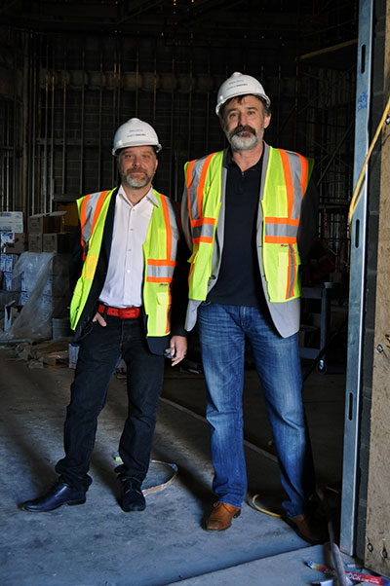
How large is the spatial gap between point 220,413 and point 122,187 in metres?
1.55

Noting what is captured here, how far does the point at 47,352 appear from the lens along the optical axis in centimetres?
973

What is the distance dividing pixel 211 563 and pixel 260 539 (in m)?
0.38

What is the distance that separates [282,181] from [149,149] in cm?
101

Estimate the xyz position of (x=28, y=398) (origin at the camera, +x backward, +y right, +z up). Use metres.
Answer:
(-7.22, -1.82, -1.16)

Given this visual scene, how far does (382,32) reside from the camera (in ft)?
10.1

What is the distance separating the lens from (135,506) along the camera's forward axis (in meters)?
3.97

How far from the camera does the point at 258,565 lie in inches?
127

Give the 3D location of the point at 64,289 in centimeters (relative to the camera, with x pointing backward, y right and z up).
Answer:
(-1125, -223, 6)

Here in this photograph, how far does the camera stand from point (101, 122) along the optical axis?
741 inches

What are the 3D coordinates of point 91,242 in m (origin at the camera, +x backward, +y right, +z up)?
(-4.13, -0.65, 0.32)

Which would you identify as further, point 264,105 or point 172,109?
point 172,109

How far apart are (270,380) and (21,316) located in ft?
28.3

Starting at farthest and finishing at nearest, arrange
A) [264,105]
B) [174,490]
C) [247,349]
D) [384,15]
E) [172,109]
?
[172,109] → [247,349] → [174,490] → [264,105] → [384,15]

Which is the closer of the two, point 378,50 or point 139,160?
point 378,50

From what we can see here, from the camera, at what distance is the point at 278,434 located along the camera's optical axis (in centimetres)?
364

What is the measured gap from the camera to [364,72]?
318cm

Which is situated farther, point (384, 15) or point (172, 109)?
point (172, 109)

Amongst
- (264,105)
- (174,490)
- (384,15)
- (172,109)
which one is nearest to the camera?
(384,15)

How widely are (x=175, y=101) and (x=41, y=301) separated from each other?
9653 millimetres

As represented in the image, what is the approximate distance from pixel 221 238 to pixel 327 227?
51.1 feet

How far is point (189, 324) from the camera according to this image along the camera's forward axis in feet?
12.4

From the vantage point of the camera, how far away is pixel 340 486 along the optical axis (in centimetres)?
408
